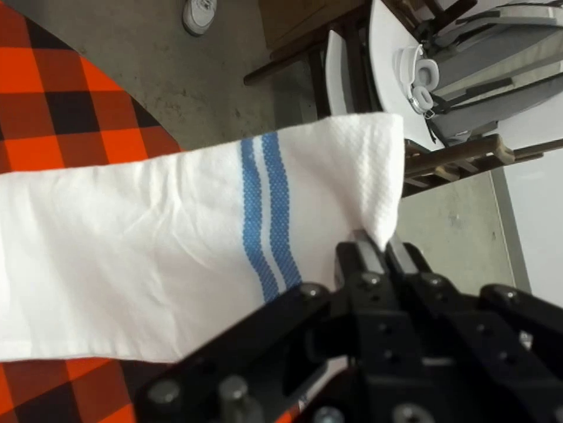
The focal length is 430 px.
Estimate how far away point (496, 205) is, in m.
3.040
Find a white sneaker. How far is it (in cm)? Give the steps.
Pixel: (195, 19)
Opposite edges: (183, 18), (213, 18)
Apparent size = 213 - 183 = 30 px
Real size: about 10.2 cm
Distance from the camera = focal length * real size / apparent size = 430 * 10.2 / 30 = 146.2 cm
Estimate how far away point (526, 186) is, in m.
2.983
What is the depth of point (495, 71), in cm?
148.4
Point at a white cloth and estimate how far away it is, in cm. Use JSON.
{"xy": [28, 268], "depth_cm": 31.1}
